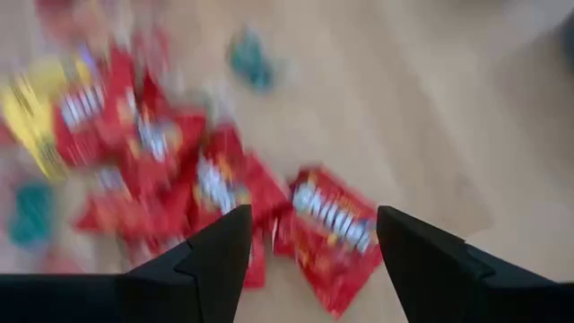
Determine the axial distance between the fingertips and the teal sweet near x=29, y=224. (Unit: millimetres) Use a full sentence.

The axial distance from the jaws to the teal sweet near x=29, y=224 is 71 millimetres.

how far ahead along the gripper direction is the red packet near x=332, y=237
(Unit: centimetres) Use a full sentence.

In the gripper's forward direction, the gap from the tips to the red packet near x=332, y=237 measures 5 centimetres.

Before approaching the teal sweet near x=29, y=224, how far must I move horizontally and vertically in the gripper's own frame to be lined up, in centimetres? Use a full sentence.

Aligning the claw with the teal sweet near x=29, y=224 in the tool frame takes 19 centimetres to the left and 5 centimetres down.

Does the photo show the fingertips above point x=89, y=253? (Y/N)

Y.

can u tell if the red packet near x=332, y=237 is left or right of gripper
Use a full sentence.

For alignment with the red packet near x=332, y=237, the direction of travel is right.

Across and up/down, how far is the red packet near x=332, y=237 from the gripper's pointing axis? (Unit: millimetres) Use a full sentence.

To center the red packet near x=332, y=237 on the tool axis, the gripper moves 16 millimetres to the right and 48 millimetres down.

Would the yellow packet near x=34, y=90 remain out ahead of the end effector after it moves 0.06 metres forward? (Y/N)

Y

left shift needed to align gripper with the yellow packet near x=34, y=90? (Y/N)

Y

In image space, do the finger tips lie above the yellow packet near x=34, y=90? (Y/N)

N.

